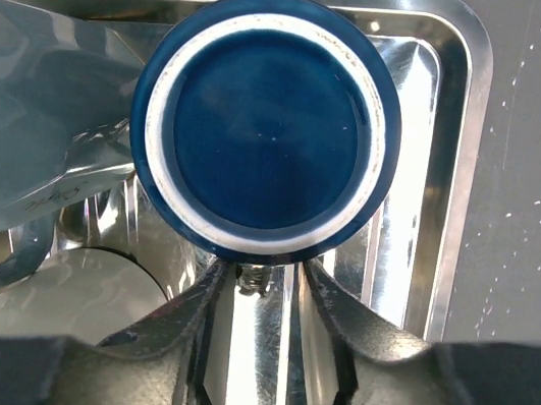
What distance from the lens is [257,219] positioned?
0.112 m

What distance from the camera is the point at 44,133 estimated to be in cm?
11.6

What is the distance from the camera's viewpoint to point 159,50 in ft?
0.341

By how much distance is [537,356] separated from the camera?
3.3cm

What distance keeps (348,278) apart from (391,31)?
0.128 metres

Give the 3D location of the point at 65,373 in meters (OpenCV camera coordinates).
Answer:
(-0.017, 0.014, 0.032)

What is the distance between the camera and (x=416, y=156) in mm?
202

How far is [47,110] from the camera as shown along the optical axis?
11.6 centimetres

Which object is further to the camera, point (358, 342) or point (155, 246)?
point (155, 246)

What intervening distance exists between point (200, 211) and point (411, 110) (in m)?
0.132

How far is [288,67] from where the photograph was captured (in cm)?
10.5

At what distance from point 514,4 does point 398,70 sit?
6.0 cm

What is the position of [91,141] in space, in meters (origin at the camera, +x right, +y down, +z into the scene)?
(-0.062, -0.021, 0.139)

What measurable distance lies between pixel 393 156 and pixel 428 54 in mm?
110

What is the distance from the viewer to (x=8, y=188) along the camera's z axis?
112 mm

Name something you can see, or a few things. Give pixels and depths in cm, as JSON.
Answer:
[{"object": "dark blue mug", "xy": [266, 122], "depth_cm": 10.9}, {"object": "steel tray", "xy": [462, 81], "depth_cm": 18.4}]

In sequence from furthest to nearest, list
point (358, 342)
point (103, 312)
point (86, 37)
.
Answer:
point (103, 312) → point (86, 37) → point (358, 342)
